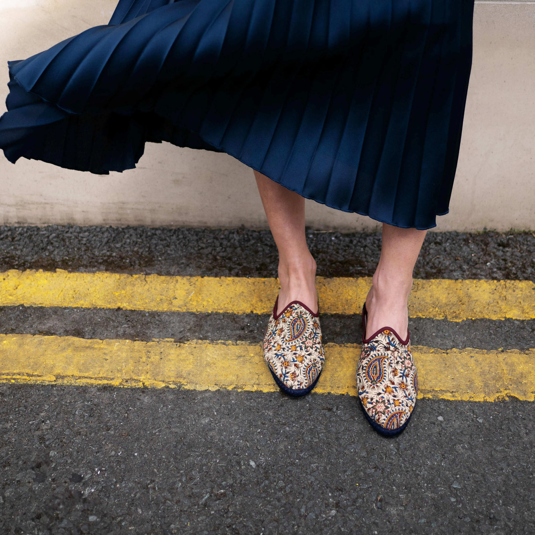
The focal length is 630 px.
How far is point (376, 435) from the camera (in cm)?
88.8
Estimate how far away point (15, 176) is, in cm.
127.8
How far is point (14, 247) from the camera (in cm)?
127.5
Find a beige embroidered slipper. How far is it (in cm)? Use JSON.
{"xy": [387, 379], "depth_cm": 91.4}
